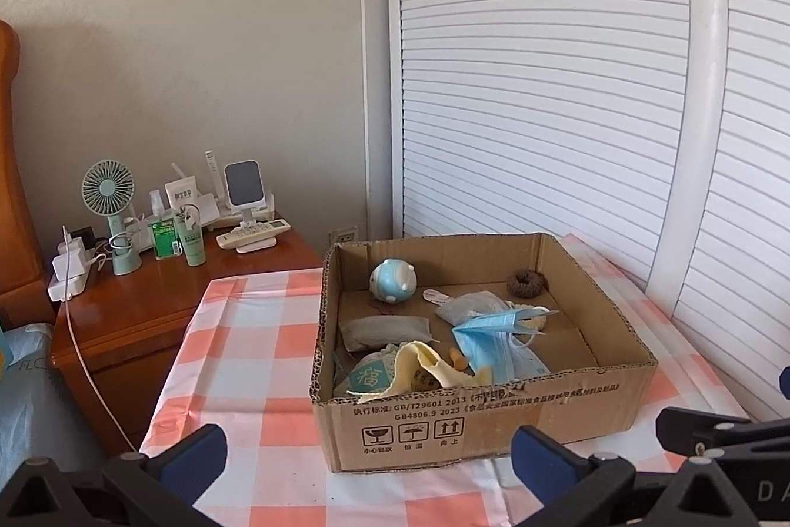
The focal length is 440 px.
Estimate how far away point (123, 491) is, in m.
0.07
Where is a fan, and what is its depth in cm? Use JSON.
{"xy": [107, 188], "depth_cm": 64.6}
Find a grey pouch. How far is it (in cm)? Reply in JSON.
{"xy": [383, 332], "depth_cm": 38.6}
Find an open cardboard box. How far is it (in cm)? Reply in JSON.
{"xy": [491, 417], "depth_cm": 28.2}
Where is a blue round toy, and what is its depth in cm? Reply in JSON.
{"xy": [393, 280], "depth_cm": 44.0}
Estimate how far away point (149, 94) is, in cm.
74.3
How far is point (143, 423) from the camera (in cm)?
64.9
